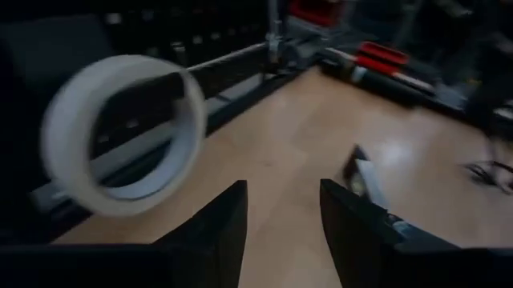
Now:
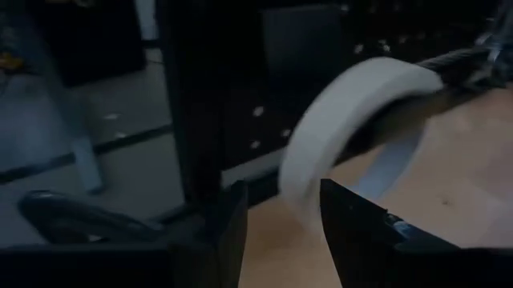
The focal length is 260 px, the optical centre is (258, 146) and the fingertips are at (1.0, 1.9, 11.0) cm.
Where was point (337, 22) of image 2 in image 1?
[101, 31]
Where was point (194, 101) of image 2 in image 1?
out of view
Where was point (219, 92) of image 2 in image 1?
out of view
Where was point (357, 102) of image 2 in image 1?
[85, 94]
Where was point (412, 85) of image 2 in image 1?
[145, 73]
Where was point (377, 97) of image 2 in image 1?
[108, 86]
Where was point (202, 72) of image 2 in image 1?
out of view
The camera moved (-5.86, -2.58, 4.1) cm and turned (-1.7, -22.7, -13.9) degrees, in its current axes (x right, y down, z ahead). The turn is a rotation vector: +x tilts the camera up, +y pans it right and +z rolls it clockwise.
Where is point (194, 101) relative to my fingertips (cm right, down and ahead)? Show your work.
In image 1: out of view, so can't triangulate
Depth by eye ≈ 14.9 cm
Right of the camera = (x - centre x) · depth / focal length = (194 - 258) · 14.9 / 260 = -3.7 cm
Down from the camera = (y - centre y) · depth / focal length = (101 - 146) · 14.9 / 260 = -2.6 cm
From the fingertips = (right, down, depth) - fingertips = (-3.7, -2.6, 14.9) - (1.0, 1.9, 11.0) = (-4.7, -4.5, 3.9) cm
Is that point where the fingertips would close? no
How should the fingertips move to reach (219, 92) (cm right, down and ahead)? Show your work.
In image 1: out of view, so can't triangulate
Depth by eye ≈ 15.4 cm
Right of the camera = (x - centre x) · depth / focal length = (219 - 258) · 15.4 / 260 = -2.3 cm
Down from the camera = (y - centre y) · depth / focal length = (92 - 146) · 15.4 / 260 = -3.2 cm
From the fingertips = (right, down, depth) - fingertips = (-2.3, -3.2, 15.4) - (1.0, 1.9, 11.0) = (-3.3, -5.1, 4.4) cm
Is that point where the fingertips would close? no
